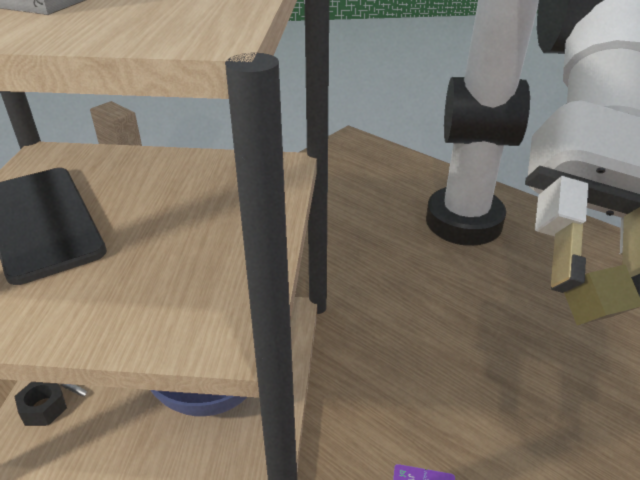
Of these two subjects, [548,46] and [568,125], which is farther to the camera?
[548,46]

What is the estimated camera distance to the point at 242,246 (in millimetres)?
445

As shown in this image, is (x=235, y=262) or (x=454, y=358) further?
(x=454, y=358)

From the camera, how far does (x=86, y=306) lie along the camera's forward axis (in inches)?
15.44

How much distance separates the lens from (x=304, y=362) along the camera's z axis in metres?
0.60

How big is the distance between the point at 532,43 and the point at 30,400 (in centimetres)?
342.7

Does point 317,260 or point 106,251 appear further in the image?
point 317,260

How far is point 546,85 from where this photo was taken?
9.361 feet

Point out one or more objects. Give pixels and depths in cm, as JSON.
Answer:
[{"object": "phone", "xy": [45, 227], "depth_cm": 45.0}, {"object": "block", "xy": [603, 295], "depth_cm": 32.2}]

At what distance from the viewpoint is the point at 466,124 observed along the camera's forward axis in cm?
68.7

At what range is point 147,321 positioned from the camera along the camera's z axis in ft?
1.25

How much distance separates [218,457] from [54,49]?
391 millimetres

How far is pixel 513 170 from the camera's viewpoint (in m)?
2.20

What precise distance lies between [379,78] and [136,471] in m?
2.67

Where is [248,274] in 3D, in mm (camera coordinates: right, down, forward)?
(-35, 17, 282)

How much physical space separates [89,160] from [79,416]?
0.24m

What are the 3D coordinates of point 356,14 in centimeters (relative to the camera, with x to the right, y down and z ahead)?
(23.4, -144.8, 369.7)

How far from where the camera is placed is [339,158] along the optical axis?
975 mm
